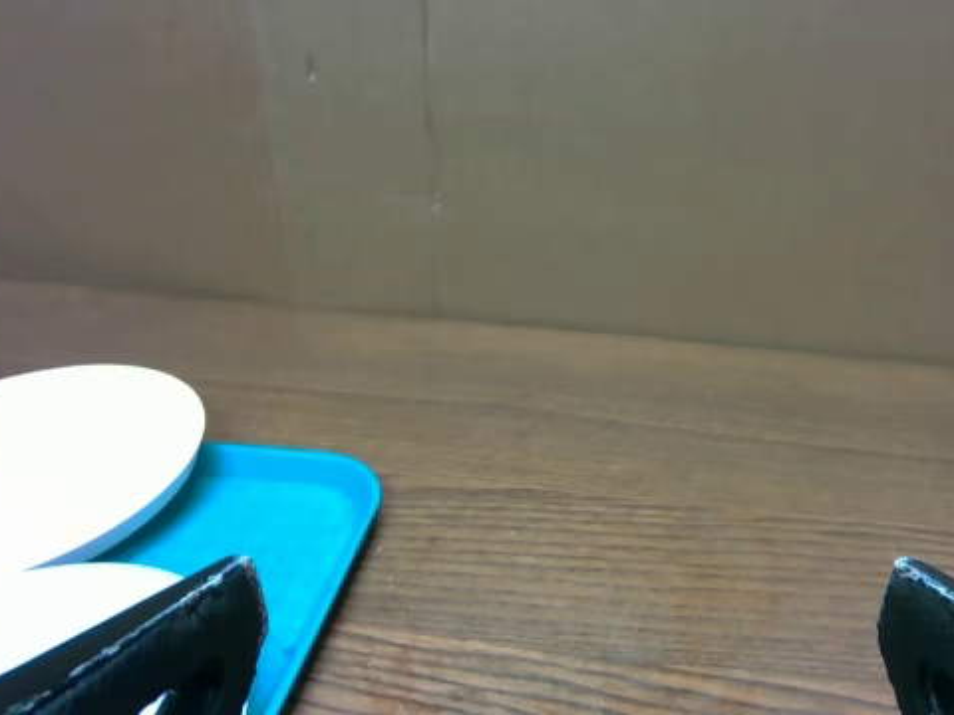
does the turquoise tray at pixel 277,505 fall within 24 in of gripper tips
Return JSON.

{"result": true}

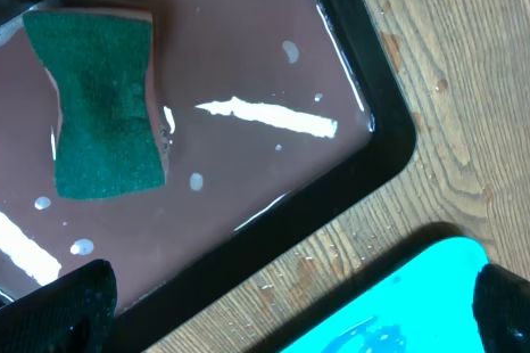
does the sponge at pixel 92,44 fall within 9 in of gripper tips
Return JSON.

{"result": true}

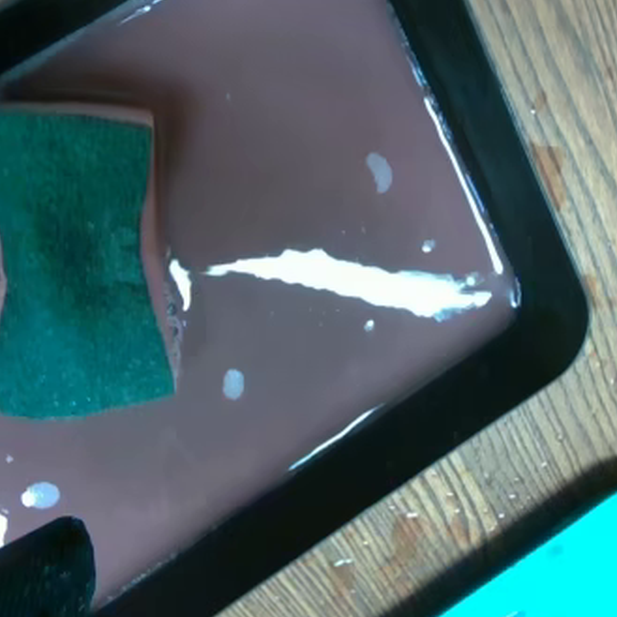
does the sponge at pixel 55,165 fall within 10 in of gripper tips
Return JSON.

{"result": true}

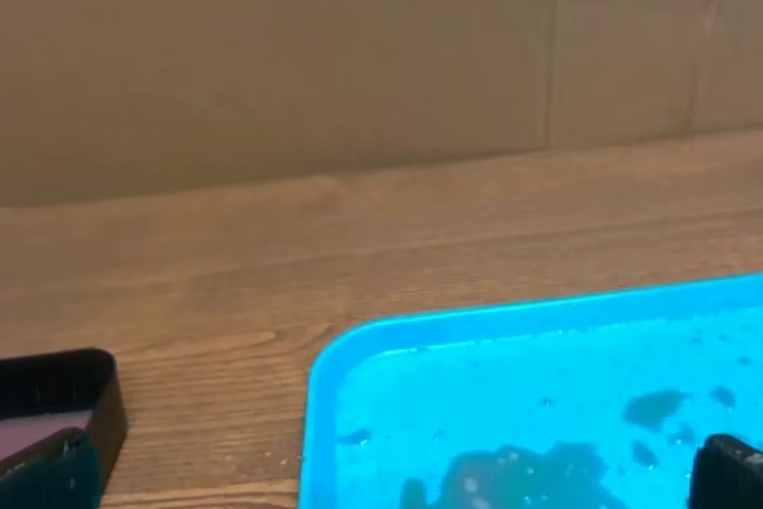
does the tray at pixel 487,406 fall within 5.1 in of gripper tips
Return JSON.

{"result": false}

